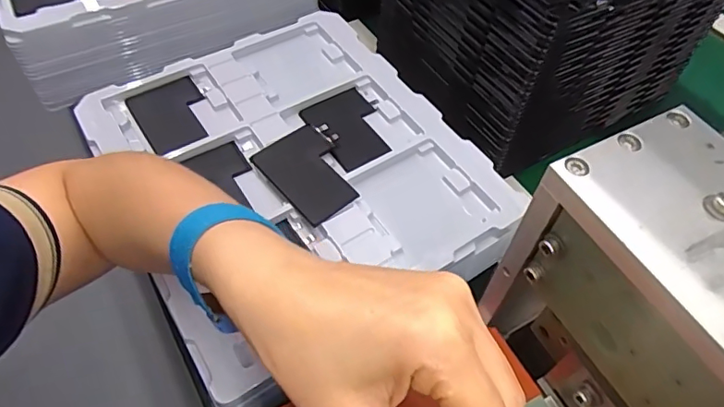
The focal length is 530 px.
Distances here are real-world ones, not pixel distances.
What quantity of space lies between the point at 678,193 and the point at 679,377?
69 millimetres

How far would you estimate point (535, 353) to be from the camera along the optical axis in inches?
12.98

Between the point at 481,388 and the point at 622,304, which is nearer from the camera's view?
the point at 481,388

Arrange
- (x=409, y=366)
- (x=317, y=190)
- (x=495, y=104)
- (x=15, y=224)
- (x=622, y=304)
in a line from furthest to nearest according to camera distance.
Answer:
(x=495, y=104)
(x=317, y=190)
(x=15, y=224)
(x=622, y=304)
(x=409, y=366)

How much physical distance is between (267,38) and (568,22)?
30.1cm

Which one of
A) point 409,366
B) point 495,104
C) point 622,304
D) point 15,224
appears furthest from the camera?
point 495,104

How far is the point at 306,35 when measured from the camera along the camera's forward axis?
555 mm

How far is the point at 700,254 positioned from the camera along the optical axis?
189 mm

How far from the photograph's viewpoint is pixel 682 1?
1.481ft

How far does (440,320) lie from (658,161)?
0.12 meters

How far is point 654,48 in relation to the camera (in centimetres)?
48.8

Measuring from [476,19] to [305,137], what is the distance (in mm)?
179

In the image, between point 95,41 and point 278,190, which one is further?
point 95,41

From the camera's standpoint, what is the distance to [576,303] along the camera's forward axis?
23.3cm

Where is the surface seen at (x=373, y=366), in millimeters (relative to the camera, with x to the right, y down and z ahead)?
(4, 56, 183)

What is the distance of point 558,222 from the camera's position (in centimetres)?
22.5

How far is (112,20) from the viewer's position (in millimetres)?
514

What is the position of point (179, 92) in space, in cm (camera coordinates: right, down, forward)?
(-17.6, -10.7, 50.4)

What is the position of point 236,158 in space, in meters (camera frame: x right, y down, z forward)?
(-0.110, -0.040, 0.462)

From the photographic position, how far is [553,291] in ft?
0.81

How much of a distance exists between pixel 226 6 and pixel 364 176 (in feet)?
0.85

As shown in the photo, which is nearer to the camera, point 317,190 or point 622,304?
point 622,304

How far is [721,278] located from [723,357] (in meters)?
0.03
